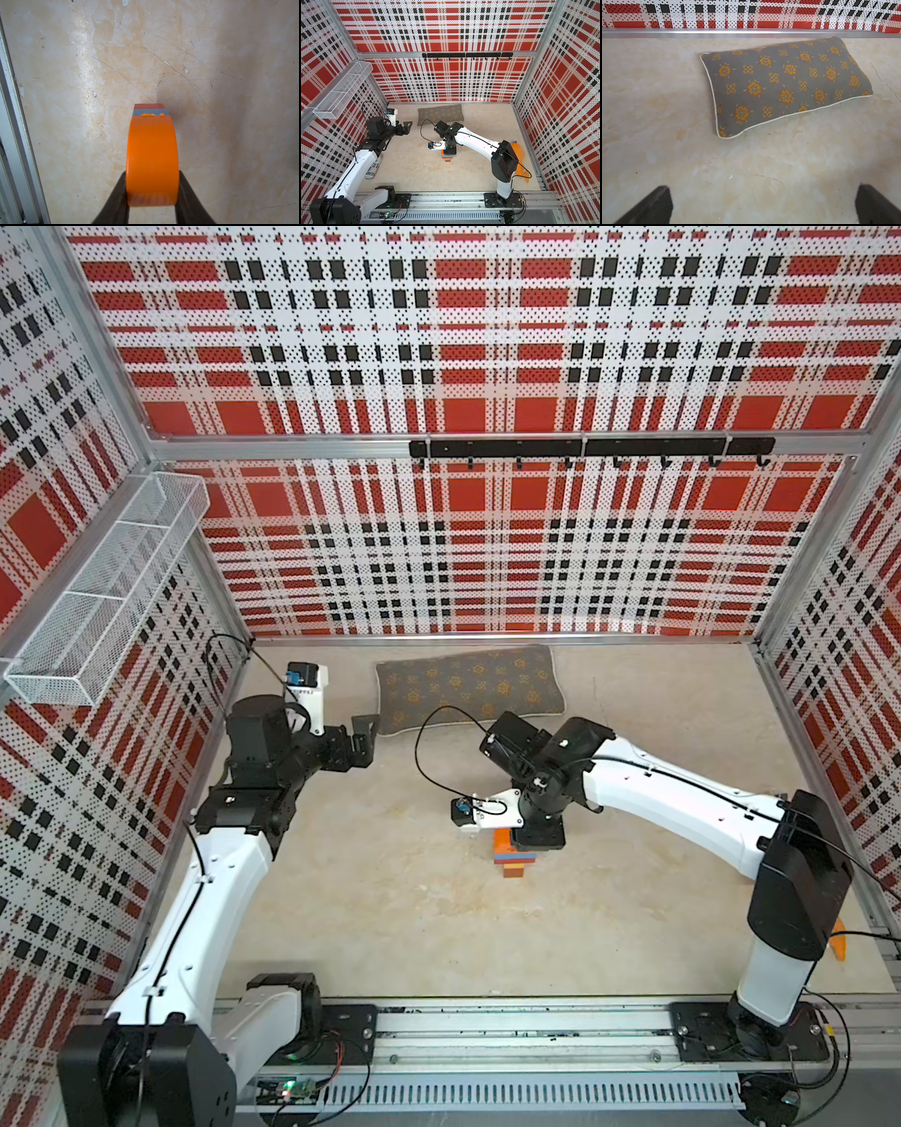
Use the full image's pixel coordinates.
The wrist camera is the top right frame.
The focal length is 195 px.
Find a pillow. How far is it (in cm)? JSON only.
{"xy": [785, 82], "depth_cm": 37.7}
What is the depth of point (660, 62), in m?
0.415
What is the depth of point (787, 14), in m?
0.579
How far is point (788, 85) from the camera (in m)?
0.376
